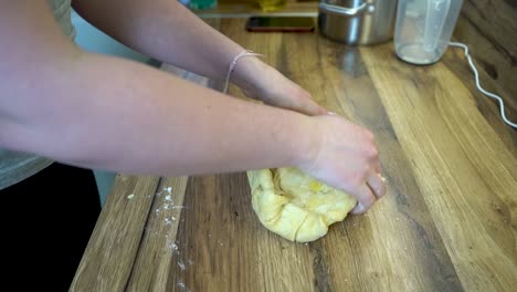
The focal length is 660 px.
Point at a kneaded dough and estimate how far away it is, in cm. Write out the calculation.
Pixel: (296, 204)
Opposite edges: (251, 189), (346, 216)
Size in pixels = sqrt((346 - 251)^2 + (216 - 189)^2) = 99 px
True size: about 12.5 cm
Distance = focal length * true size / size in pixels = 660 * 12.5 / 99 = 83.3 cm
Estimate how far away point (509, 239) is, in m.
0.813
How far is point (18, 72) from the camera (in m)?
0.577
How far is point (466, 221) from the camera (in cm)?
83.4
